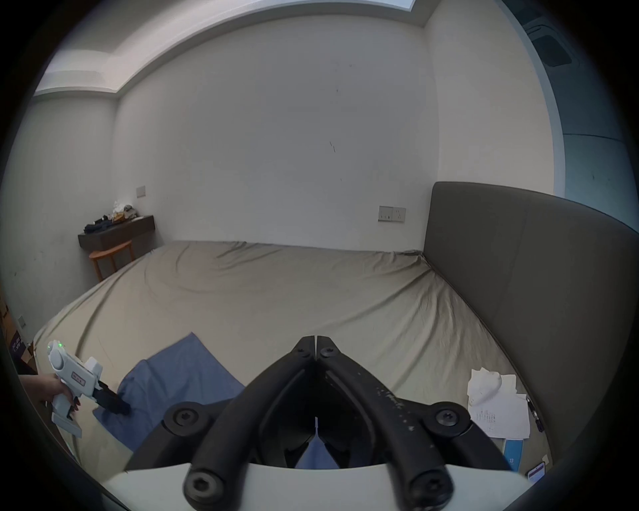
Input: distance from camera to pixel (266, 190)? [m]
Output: Close to 1.146 m.
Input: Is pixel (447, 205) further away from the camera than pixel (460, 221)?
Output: yep
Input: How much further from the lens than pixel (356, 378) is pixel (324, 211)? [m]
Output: Roughly 1.096 m.
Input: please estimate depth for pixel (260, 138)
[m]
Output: Maybe 1.023 m.
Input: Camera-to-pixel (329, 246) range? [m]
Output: Approximately 1.241 m.
